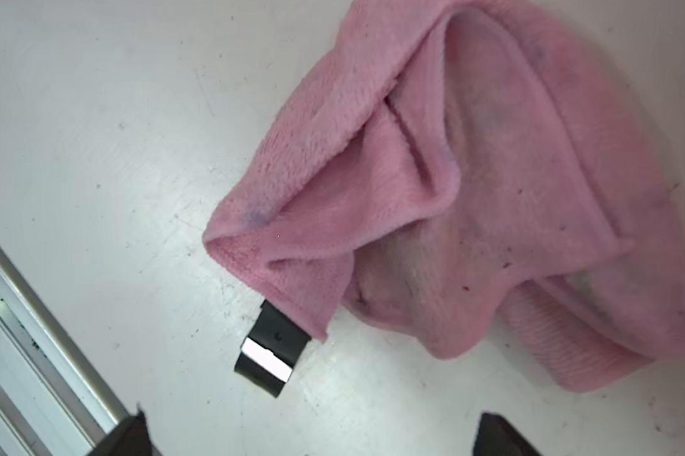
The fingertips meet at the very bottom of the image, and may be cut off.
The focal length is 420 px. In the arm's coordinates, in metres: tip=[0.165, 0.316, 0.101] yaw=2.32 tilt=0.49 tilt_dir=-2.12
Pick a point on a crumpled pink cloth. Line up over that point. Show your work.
Crumpled pink cloth: at (453, 174)
Spot straight below the gripper: (349, 324)
Offset right in the picture ≈ 0.035 m
Offset up in the picture ≈ 0.059 m
Picture right, in the arm's axes = (cos(yaw), sin(yaw)) = (cos(2.32), sin(2.32)) = (-0.681, 0.732)
Picture up, in the arm's axes = (-sin(yaw), cos(yaw)) = (-0.732, -0.681)
Move = offset right × picture right + offset up × picture up = 0.035 × (-0.681, 0.732) + 0.059 × (-0.732, -0.681) = (-0.067, -0.015) m
Goal = tip + move = (0.165, 0.316) + (-0.067, -0.015) = (0.098, 0.301) m
Length of the move = √((-0.067)² + (-0.015)²) = 0.069 m
Already lined up (within 0.02 m)? 0.069 ≥ 0.02, so no
